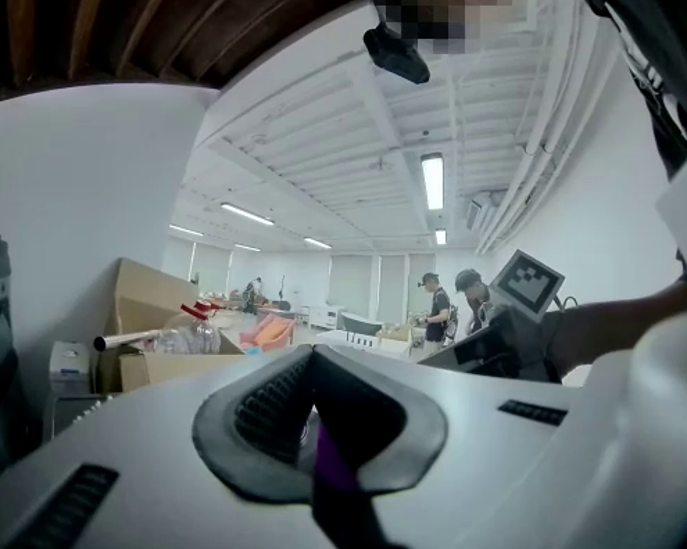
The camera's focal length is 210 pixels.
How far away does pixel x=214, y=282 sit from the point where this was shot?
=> About 5076 mm from the camera.
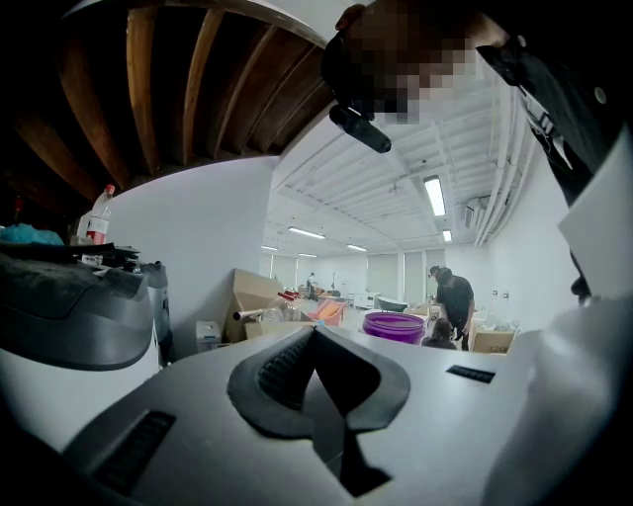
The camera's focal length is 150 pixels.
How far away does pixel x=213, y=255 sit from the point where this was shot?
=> About 1178 mm from the camera.
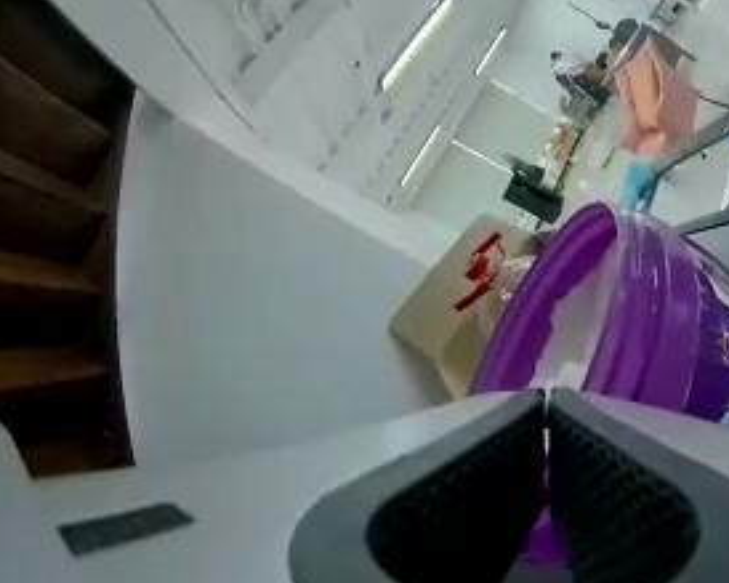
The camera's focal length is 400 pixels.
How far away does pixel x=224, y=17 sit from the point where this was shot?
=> About 1874 mm from the camera.
